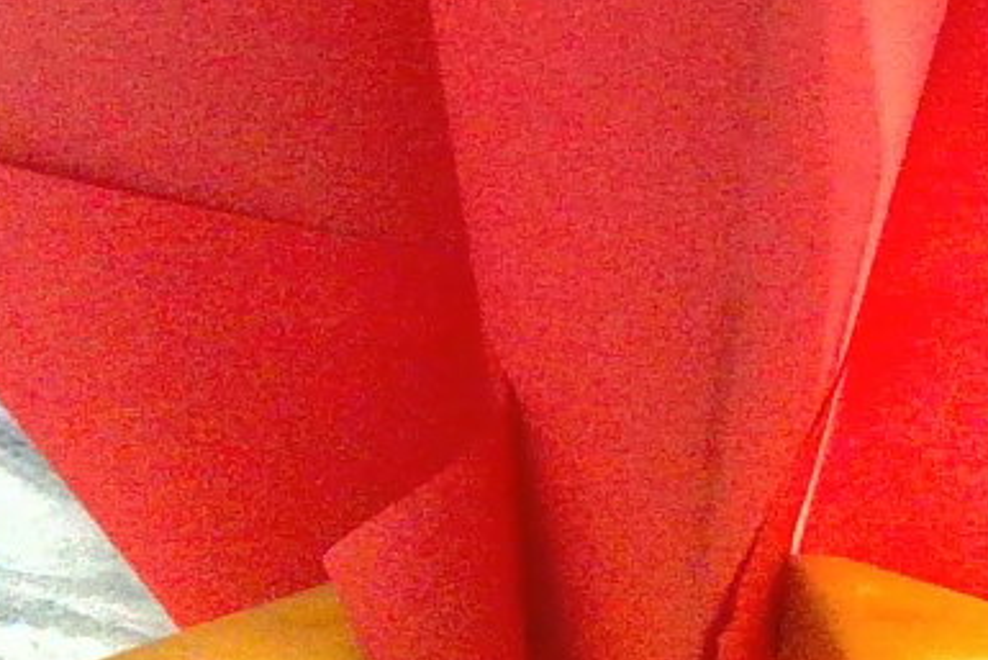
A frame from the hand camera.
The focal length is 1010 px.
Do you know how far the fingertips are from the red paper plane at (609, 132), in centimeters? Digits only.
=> 4.9
